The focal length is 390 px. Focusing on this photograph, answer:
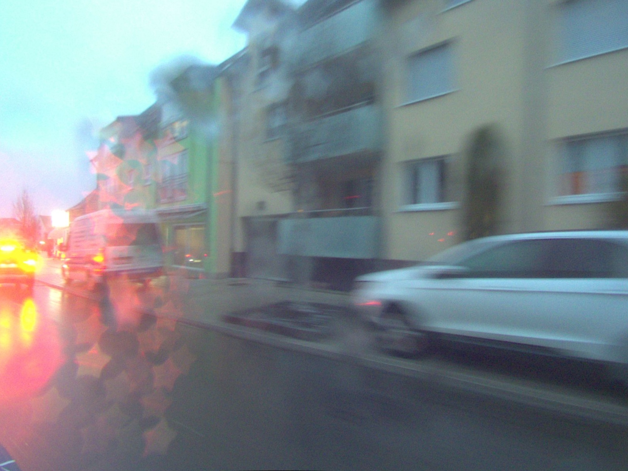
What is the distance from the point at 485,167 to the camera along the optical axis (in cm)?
838

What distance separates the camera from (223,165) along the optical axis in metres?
15.3

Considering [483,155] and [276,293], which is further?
[276,293]

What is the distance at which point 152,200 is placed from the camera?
19.7 meters

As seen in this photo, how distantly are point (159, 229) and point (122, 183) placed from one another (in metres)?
12.6

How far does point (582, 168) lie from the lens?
812 cm

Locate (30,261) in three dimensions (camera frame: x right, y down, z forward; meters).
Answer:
(-9.91, 0.90, 12.97)

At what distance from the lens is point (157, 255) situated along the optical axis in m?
12.5

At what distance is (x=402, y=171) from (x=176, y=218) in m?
10.9

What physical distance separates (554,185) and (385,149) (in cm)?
407

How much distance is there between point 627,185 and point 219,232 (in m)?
12.2

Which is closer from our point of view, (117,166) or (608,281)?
(608,281)

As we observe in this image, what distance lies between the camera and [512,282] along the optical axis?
451cm

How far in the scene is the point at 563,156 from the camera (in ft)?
27.3

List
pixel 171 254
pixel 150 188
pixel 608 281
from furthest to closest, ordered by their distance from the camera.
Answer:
pixel 150 188 → pixel 171 254 → pixel 608 281

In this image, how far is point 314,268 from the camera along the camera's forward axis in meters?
12.6

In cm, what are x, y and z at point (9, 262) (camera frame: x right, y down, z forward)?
(-1029, 88, 1251)

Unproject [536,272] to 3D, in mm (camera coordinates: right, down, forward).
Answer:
(2362, 387, 4372)

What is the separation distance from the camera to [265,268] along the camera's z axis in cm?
1475

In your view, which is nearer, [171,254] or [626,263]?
[626,263]

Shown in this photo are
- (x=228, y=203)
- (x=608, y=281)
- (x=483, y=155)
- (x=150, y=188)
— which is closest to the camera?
(x=608, y=281)

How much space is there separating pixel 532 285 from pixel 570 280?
1.11 feet

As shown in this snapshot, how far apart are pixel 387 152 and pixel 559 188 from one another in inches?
159
